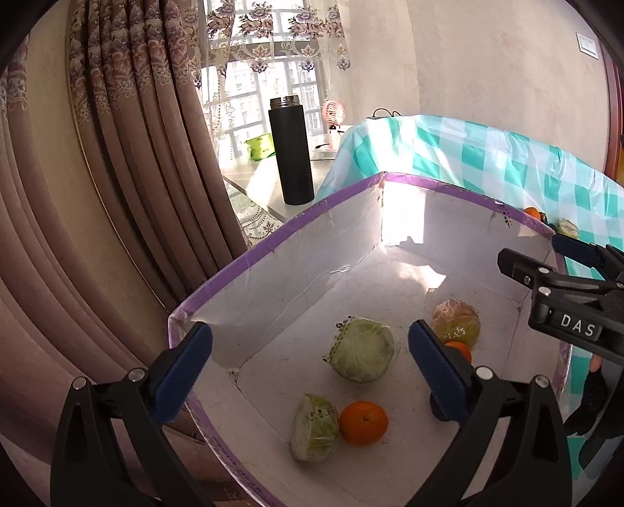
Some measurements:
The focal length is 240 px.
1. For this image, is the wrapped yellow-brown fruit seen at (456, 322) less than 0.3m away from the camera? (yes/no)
Yes
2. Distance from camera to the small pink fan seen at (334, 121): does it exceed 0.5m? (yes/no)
Yes
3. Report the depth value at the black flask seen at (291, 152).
Seen from the camera, the black flask seen at (291, 152) lies at a depth of 0.418m.
